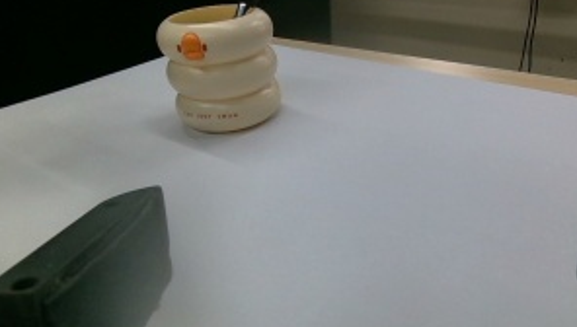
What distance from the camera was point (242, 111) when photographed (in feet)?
1.283

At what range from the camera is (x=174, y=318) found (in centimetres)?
22.4

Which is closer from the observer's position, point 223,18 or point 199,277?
point 199,277

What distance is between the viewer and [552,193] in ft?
0.857

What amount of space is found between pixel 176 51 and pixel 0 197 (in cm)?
17.9

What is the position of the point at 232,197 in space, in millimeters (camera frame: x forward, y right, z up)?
(312, -39, -25)

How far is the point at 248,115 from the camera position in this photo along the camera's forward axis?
394 millimetres

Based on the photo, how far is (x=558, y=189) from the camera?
0.866 feet

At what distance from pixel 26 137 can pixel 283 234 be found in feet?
1.099

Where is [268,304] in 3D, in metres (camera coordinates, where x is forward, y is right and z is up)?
(0.221, -0.010, -0.073)

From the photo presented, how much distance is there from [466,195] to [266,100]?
0.207 m

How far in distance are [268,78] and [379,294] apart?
9.58 inches

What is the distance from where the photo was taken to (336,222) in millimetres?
270

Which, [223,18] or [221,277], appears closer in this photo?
[221,277]

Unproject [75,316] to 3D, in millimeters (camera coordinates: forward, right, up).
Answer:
(62, -30, -22)

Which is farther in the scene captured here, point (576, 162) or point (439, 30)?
point (439, 30)

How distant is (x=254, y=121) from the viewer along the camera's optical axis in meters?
0.400

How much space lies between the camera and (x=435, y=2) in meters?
1.518

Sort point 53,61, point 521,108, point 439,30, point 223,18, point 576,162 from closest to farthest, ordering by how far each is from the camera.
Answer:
point 576,162 → point 521,108 → point 223,18 → point 53,61 → point 439,30

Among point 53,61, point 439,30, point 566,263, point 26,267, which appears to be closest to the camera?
point 26,267

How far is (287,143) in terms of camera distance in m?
0.372

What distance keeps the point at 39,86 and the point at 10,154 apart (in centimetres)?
69.8

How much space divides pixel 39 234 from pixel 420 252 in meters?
0.253
